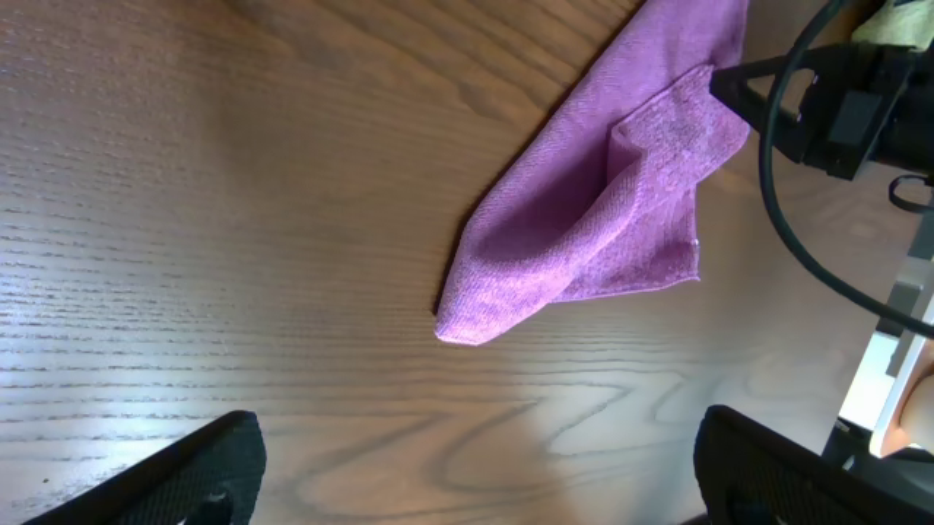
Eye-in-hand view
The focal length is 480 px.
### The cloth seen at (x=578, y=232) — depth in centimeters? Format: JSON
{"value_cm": 28.9}

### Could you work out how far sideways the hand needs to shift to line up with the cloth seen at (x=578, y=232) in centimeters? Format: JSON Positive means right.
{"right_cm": 6.6}

